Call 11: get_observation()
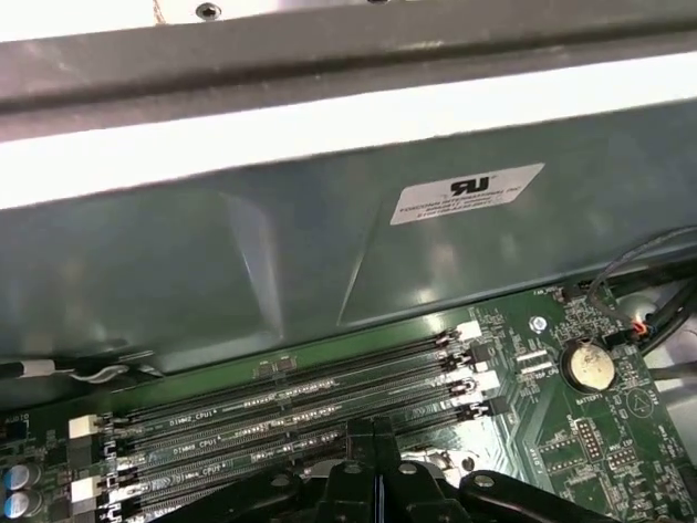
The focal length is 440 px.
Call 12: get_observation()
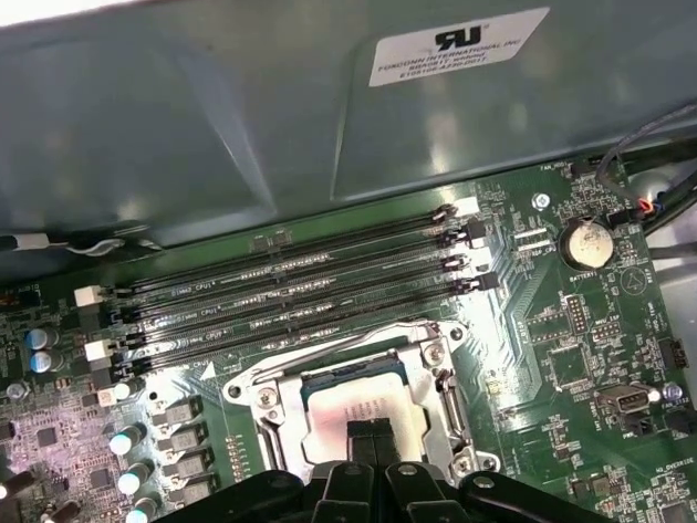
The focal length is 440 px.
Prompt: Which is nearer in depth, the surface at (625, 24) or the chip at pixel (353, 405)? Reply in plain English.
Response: Closer: the surface at (625, 24)

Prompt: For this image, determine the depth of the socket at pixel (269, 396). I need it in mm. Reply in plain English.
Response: The depth is 171 millimeters.

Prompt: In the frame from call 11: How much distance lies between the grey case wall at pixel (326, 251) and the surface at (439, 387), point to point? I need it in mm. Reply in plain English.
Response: I'd say 108 millimeters.

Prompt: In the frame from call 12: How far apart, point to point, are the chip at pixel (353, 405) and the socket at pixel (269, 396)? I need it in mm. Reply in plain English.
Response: About 33 millimeters apart.

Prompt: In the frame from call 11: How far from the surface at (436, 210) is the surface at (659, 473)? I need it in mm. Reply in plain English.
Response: 174 millimeters or so.

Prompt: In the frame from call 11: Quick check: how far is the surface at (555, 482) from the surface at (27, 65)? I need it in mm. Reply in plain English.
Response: About 208 millimeters apart.

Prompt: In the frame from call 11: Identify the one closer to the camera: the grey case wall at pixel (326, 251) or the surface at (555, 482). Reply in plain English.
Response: Going with the grey case wall at pixel (326, 251).

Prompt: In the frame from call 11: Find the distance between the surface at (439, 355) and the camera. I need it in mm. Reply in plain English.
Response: That's 186 millimeters.

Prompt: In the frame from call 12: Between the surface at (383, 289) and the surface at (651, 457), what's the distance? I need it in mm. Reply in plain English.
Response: Close to 137 millimeters.

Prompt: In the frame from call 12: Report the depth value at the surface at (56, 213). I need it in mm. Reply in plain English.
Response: 121 millimeters, roughly.

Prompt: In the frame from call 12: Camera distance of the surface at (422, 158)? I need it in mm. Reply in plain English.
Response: Maybe 149 millimeters.

